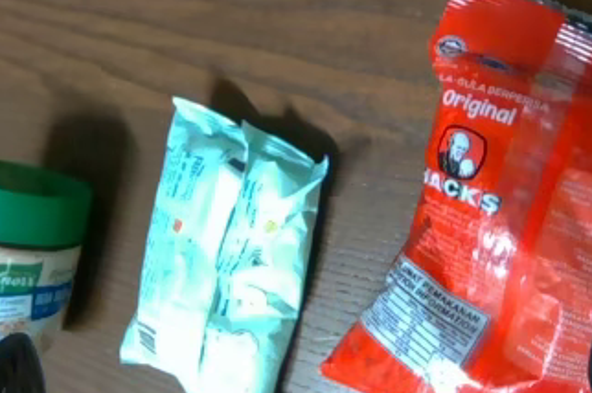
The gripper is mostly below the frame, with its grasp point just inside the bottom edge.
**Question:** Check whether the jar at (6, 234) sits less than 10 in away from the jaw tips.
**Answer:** Yes.

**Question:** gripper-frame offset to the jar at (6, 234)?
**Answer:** Left by 5.0 in; down by 2.5 in; forward by 5.7 in.

